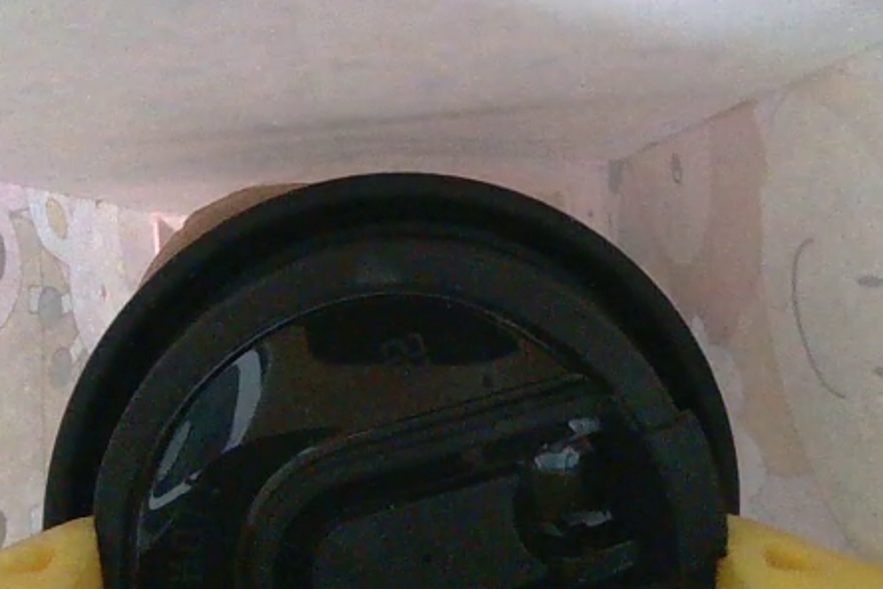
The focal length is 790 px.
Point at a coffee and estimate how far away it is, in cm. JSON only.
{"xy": [400, 462], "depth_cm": 8.3}
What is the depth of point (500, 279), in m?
0.085
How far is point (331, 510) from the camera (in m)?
0.084
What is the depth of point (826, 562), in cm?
7.9
